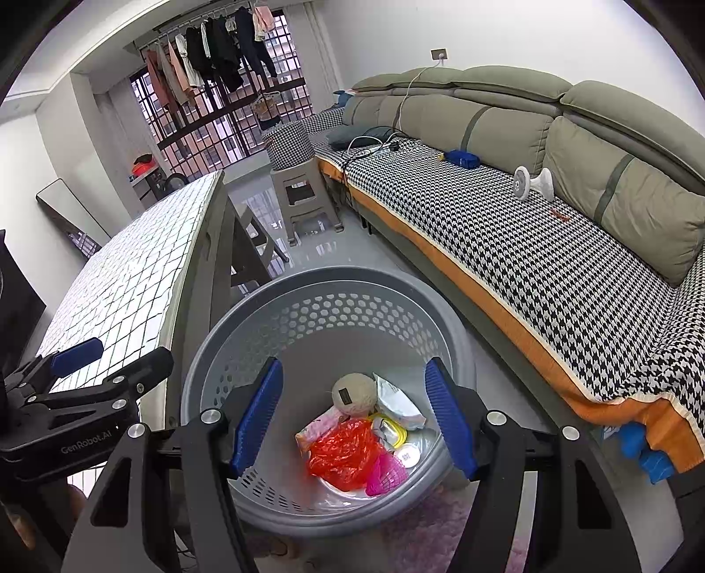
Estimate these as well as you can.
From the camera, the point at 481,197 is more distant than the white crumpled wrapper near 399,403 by 44 centimetres.
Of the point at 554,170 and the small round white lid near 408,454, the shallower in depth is the small round white lid near 408,454.
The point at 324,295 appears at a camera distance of 32 centimetres.
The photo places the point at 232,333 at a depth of 28 centimetres.
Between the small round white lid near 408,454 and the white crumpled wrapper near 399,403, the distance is 9 centimetres.
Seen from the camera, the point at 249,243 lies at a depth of 107 centimetres.
